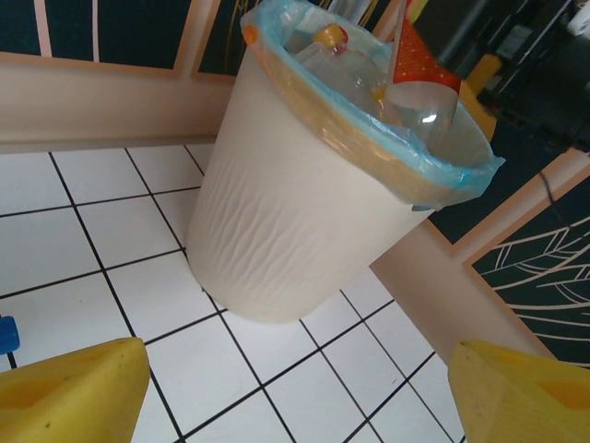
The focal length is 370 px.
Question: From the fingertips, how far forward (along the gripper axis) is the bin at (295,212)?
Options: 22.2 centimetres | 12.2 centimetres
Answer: 22.2 centimetres

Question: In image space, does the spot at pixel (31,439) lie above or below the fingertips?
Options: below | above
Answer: below

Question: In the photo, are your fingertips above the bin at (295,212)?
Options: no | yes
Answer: no

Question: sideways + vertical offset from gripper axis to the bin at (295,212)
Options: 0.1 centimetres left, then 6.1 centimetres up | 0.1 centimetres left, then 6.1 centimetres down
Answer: 0.1 centimetres left, then 6.1 centimetres down

